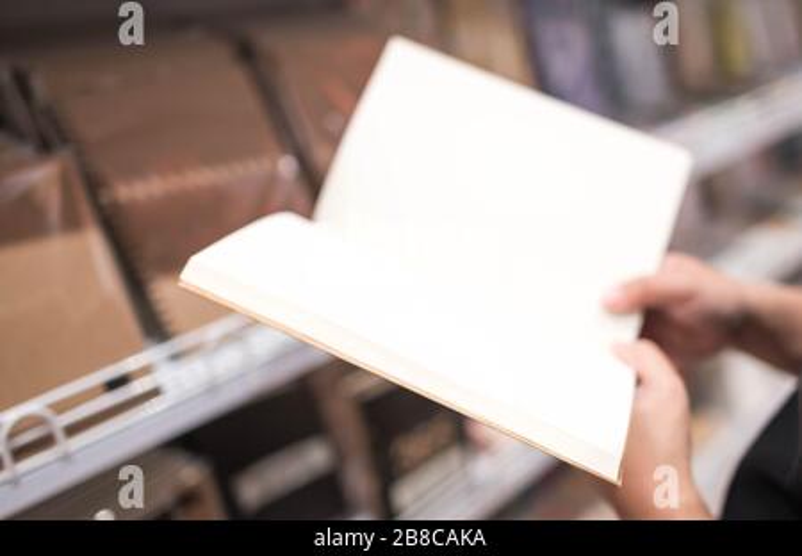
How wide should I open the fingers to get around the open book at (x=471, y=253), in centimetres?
24.0 centimeters
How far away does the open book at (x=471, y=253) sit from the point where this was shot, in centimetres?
59.2 centimeters
